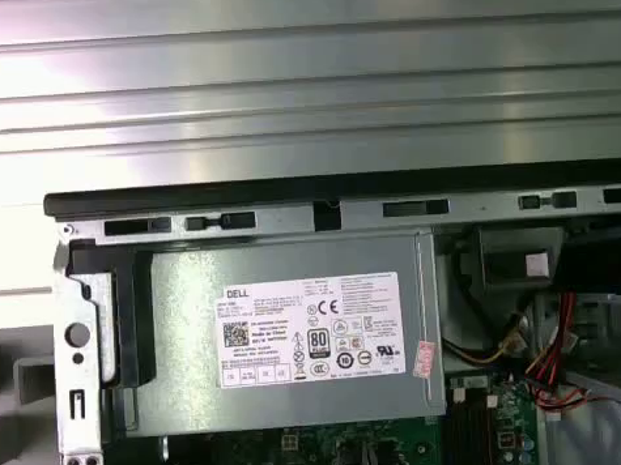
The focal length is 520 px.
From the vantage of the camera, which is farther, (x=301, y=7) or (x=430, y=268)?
(x=301, y=7)

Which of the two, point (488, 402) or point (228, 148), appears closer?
point (488, 402)

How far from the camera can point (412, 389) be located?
0.210m

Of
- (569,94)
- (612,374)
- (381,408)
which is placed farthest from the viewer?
(569,94)

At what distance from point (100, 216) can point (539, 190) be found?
17.8 centimetres

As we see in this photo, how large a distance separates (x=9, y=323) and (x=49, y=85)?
0.176 metres

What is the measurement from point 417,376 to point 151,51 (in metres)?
0.314

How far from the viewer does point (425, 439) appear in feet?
1.121

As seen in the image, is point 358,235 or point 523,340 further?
point 523,340

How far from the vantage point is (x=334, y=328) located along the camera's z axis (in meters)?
0.213

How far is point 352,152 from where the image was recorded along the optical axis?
0.385 meters

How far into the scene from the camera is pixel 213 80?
394 millimetres

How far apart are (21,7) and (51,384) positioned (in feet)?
0.912

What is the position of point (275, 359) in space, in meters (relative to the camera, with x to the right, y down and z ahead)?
(-0.015, 0.053, 0.213)

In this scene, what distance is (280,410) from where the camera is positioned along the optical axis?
8.29 inches

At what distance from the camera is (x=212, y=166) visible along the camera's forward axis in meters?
0.386

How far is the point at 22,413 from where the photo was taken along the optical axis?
1.192 feet

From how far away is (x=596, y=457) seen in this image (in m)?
0.349

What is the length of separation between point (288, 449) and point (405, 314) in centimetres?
17.8

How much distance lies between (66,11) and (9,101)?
0.259 feet

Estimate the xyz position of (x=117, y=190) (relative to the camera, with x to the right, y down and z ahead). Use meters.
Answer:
(-0.077, -0.017, 0.213)

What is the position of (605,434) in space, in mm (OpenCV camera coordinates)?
(213, 145, 351)

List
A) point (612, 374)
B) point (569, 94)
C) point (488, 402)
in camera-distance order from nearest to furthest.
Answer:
point (612, 374) → point (488, 402) → point (569, 94)
